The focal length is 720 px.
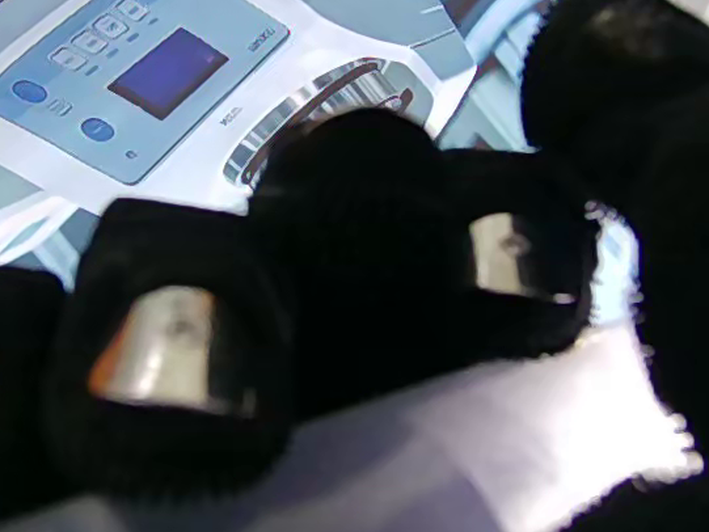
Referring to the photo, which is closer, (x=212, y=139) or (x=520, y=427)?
(x=520, y=427)

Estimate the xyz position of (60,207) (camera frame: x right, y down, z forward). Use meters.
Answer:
(-0.266, -0.052, 0.621)

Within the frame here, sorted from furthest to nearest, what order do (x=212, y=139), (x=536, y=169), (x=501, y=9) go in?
(x=501, y=9), (x=212, y=139), (x=536, y=169)

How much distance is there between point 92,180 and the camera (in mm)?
646

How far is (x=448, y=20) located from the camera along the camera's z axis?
1.105 meters

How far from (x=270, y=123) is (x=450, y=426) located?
2.477 ft

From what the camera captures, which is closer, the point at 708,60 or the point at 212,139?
the point at 708,60

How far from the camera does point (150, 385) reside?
0.201ft

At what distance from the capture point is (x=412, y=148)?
0.084 meters

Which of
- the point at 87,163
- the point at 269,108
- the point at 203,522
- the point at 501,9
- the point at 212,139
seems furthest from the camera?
the point at 501,9

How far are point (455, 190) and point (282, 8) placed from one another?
85.0 cm

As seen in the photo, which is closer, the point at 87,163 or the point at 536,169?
the point at 536,169

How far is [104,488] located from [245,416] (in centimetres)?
1.3

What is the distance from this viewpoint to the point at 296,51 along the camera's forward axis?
862 millimetres

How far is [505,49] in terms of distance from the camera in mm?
1178

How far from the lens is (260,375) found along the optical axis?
6.5 centimetres

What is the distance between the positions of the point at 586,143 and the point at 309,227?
0.032 m

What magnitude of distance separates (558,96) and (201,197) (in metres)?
0.660

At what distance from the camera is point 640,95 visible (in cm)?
7.8

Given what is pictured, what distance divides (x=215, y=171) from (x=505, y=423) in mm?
686

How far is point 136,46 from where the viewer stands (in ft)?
2.341

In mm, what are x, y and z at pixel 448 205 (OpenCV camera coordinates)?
(10, -7, 83)

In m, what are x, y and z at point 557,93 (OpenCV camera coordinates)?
(0.023, -0.020, 0.083)
